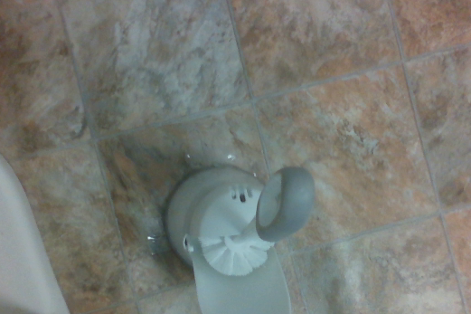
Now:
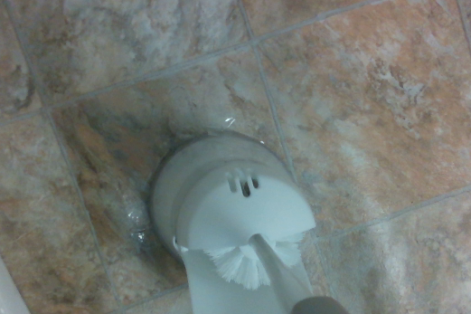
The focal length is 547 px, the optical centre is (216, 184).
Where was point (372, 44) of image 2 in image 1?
[340, 109]
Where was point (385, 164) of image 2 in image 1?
[348, 198]
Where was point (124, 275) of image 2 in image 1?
[140, 271]
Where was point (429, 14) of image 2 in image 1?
[385, 89]
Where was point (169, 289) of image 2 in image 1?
[174, 285]
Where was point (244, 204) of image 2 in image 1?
[241, 207]
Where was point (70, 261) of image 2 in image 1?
[100, 257]
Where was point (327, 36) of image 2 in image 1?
[307, 100]
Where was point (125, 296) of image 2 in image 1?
[139, 288]
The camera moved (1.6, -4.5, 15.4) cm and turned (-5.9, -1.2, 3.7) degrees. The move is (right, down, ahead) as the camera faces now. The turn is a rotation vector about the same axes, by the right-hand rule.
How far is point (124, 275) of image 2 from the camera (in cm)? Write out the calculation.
Match in image 1: (140, 271)
Lens distortion: small
Corrected for the turn = (140, 271) rotated by (5.9, 1.2, -3.7) degrees = (156, 218)
Shift in y = 218 - 275 = -57 px
Pixels from centre = 218 - 184 = 34 px
Depth = (focal length · move down - pixels from centre · move ahead) / shift = (547 · (-4.5) - 34 · 15.4) / (-57) = (-2461.5 - 523.6) / (-57) = -2985.1 / (-57) = 52.4 cm
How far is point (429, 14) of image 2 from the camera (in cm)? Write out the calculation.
Match in image 1: (385, 89)
Lens distortion: small
Corrected for the turn = (385, 89) rotated by (5.9, 1.2, -3.7) degrees = (393, 17)
Shift in x = 393 - 429 = -36 px
Pixels from centre = 393 - 216 = 177 px
Depth = (focal length · move right - pixels from centre · move ahead) / shift = (547 · 1.6 - 177 · 15.4) / (-36) = (875.2 - 2725.8) / (-36) = -1850.6 / (-36) = 51.4 cm
